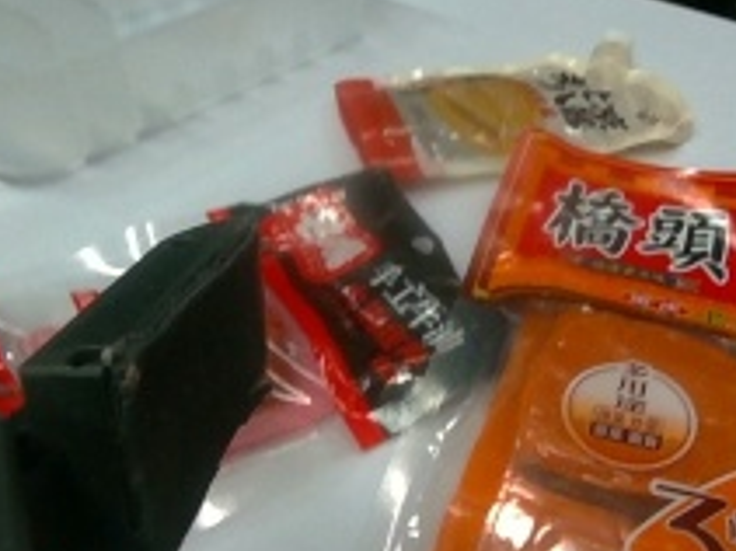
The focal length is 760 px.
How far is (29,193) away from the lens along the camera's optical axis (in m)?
0.326

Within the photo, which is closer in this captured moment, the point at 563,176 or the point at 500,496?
the point at 500,496

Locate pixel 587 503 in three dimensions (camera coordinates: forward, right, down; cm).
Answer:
(17.9, 5.3, 5.5)

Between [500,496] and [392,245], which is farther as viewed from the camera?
[392,245]

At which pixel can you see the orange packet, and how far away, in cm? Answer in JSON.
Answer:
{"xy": [674, 406], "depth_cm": 19.6}

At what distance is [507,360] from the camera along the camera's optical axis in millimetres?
225

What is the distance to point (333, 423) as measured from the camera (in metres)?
0.228

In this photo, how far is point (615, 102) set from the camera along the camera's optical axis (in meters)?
0.351

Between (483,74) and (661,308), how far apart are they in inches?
7.01

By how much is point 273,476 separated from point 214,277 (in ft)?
0.478

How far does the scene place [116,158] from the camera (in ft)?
1.130

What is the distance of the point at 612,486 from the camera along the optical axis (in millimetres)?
181

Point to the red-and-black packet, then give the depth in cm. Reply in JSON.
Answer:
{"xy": [329, 301], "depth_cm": 24.9}

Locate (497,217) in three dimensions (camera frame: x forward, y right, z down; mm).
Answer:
(271, 47, -21)

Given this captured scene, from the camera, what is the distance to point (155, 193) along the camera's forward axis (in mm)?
324

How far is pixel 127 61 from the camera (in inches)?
13.37

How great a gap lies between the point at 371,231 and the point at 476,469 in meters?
0.103

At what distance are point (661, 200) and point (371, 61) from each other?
201 mm

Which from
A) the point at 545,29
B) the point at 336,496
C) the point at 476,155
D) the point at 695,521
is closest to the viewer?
the point at 695,521
